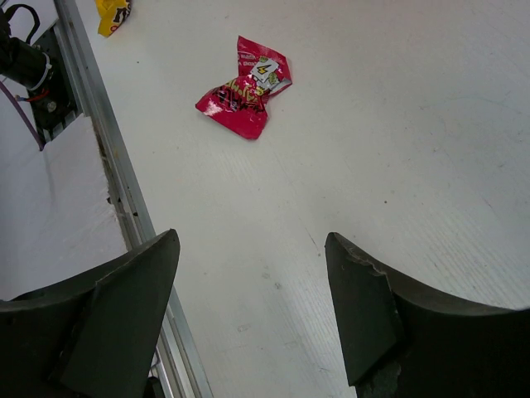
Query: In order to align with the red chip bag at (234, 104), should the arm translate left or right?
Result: Left
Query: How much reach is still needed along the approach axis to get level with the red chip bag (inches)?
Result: ~8.9 inches
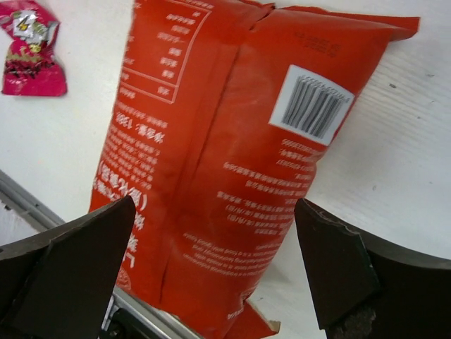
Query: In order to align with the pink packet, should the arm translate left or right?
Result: Left
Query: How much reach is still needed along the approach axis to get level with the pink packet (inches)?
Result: ~7.6 inches
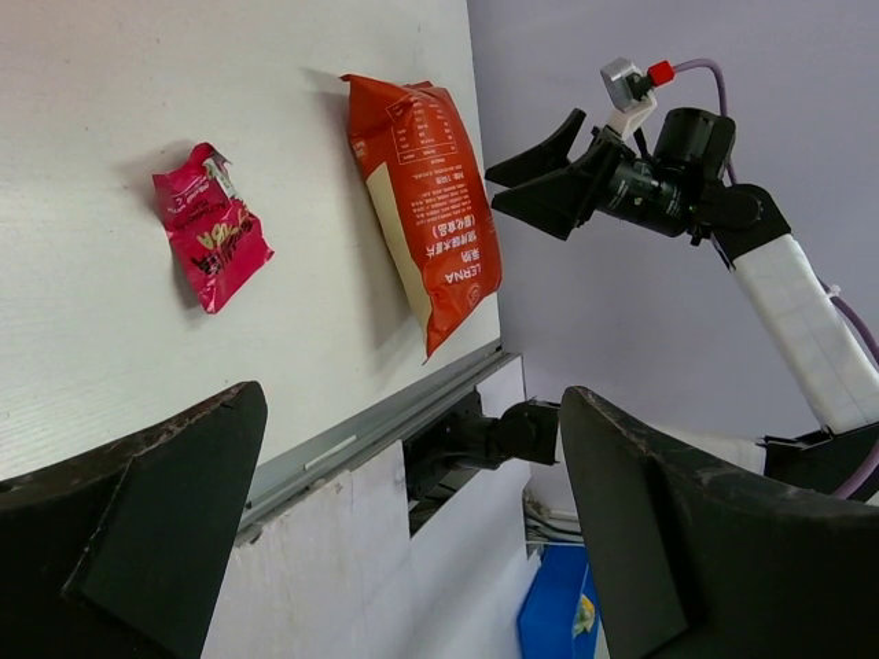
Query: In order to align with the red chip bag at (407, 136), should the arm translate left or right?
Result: Left
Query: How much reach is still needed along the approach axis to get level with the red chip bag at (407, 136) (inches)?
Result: ~13.9 inches
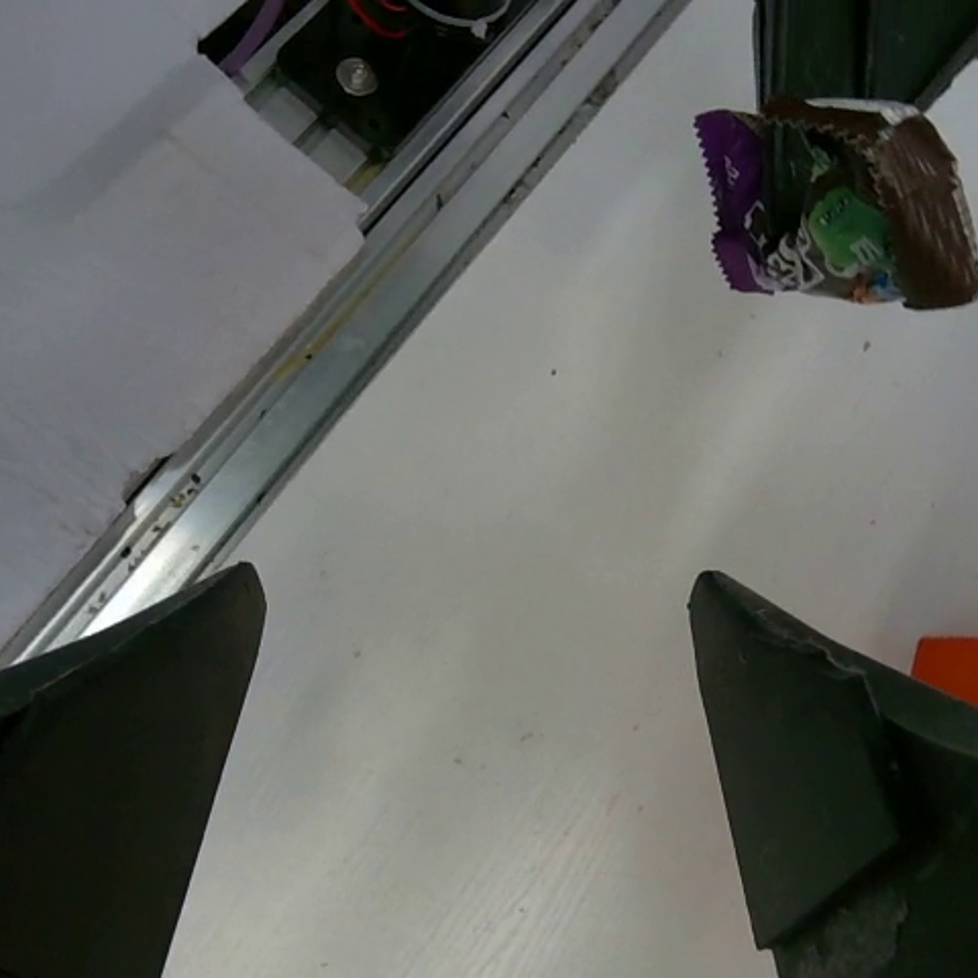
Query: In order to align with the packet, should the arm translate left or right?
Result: Right
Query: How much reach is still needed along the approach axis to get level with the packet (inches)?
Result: ~2.5 inches
